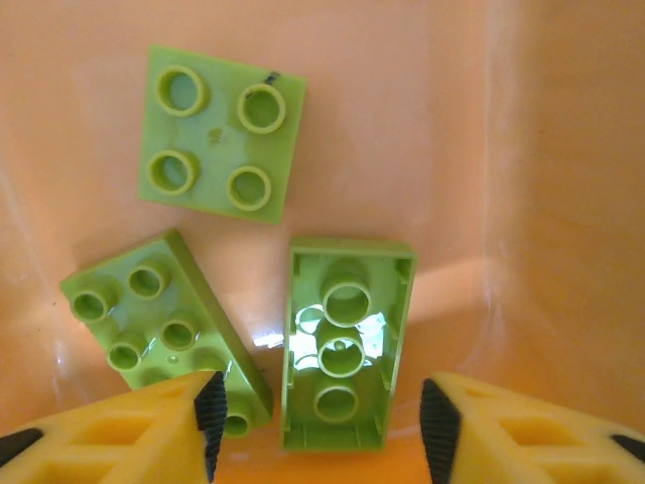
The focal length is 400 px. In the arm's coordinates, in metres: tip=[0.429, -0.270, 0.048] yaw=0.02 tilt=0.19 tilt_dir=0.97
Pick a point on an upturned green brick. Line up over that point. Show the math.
Upturned green brick: pixel (348, 338)
Where the gripper would land: (316, 352)
Error right in the picture ≈ 0.009 m
Error up in the picture ≈ 0.005 m
Picture right, in the arm's axes = (cos(yaw), sin(yaw)) = (cos(0.02), sin(0.02)) = (1.000, 0.020)
Picture up, in the arm's axes = (-sin(yaw), cos(yaw)) = (-0.020, 1.000)
Move = error right × picture right + error up × picture up = 0.009 × (1.000, 0.020) + 0.005 × (-0.020, 1.000) = (0.009, 0.005) m
Goal = tip + move = (0.429, -0.270) + (0.009, 0.005) = (0.438, -0.265) m
Length of the move = √(0.009² + 0.005²) = 0.010 m
Lined up already (within 0.02 m)? 0.010 < 0.02, so yes
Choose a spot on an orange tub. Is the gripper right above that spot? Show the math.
Orange tub: pixel (545, 150)
Where the gripper would land: (316, 352)
Error right in the picture ≈ 0.058 m
Error up in the picture ≈ 0.052 m
Picture right, in the arm's axes = (cos(yaw), sin(yaw)) = (cos(0.02), sin(0.02)) = (1.000, 0.020)
Picture up, in the arm's axes = (-sin(yaw), cos(yaw)) = (-0.020, 1.000)
Move = error right × picture right + error up × picture up = 0.058 × (1.000, 0.020) + 0.052 × (-0.020, 1.000) = (0.057, 0.053) m
Goal = tip + move = (0.429, -0.270) + (0.057, 0.053) = (0.486, -0.217) m
Length of the move = √(0.057² + 0.053²) = 0.078 m
Lined up (within 0.02 m)? 0.078 ≥ 0.02, so no
